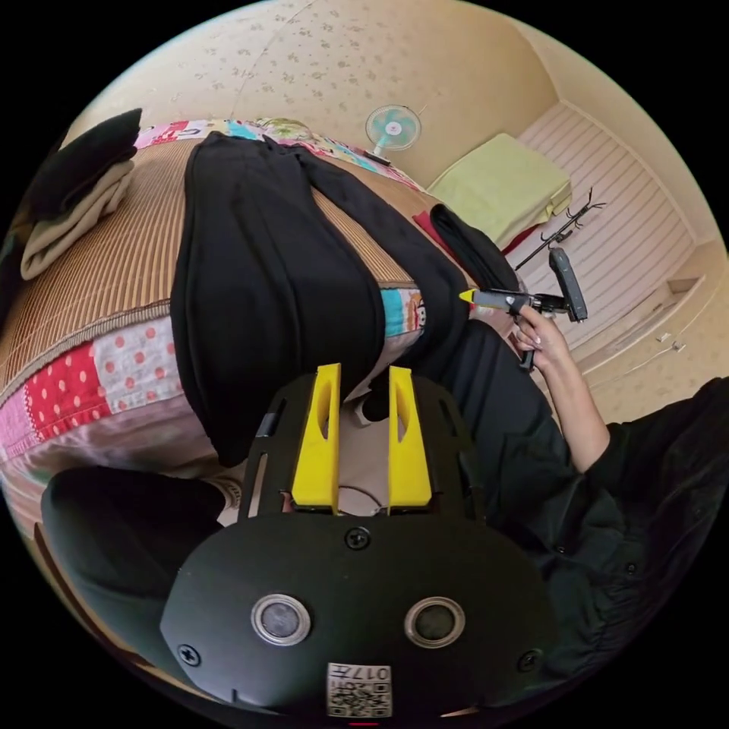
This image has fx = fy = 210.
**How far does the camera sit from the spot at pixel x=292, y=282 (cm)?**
21.3 cm.

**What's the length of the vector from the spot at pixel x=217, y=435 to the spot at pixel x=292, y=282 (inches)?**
7.7 in.

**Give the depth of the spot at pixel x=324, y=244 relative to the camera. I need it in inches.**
10.6 in.

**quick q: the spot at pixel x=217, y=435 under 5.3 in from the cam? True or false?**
False.

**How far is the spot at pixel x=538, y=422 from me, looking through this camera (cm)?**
33.8 cm.

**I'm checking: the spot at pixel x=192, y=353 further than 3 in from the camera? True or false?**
True.

